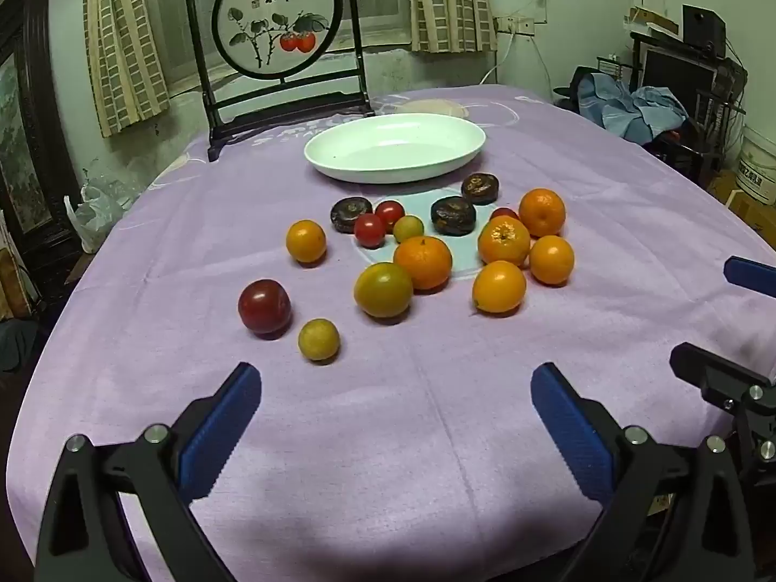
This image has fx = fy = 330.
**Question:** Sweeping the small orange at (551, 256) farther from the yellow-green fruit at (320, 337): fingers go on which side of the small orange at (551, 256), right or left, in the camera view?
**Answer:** left

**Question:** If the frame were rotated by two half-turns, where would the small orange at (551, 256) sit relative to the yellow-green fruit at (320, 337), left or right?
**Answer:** right

